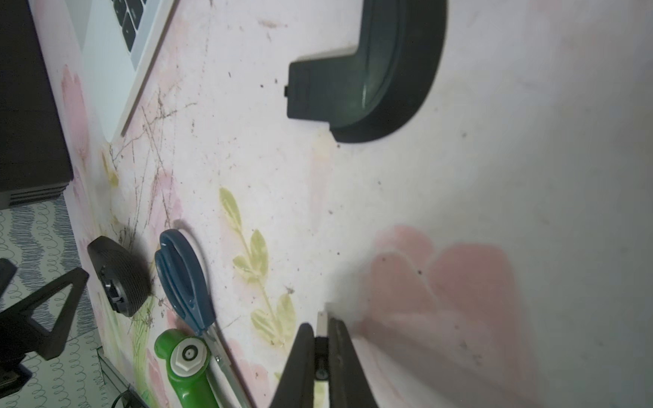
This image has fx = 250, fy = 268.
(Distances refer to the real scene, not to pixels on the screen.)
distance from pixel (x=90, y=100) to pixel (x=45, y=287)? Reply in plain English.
The direct distance between pixel (x=90, y=100) and pixel (x=45, y=287) works out to 19.0 cm.
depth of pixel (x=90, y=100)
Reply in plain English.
Seen from the camera, pixel (x=90, y=100) lies at a depth of 26.3 cm.
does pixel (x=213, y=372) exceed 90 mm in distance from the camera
yes
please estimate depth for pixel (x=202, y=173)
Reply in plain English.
In this image, the depth of pixel (x=202, y=173) is roughly 15.2 cm.
